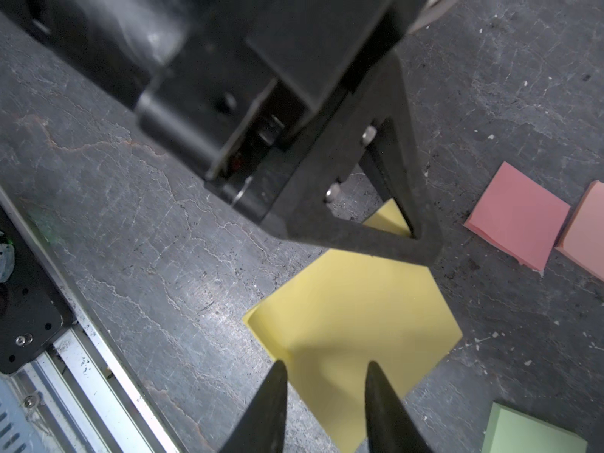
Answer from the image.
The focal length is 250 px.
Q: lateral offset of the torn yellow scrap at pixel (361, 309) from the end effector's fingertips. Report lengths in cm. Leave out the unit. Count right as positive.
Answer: 1.3
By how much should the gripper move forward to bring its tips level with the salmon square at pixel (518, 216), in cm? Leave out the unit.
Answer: 16.8
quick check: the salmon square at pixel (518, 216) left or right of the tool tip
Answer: right
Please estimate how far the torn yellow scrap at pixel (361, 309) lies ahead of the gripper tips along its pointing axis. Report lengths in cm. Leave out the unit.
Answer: 1.9
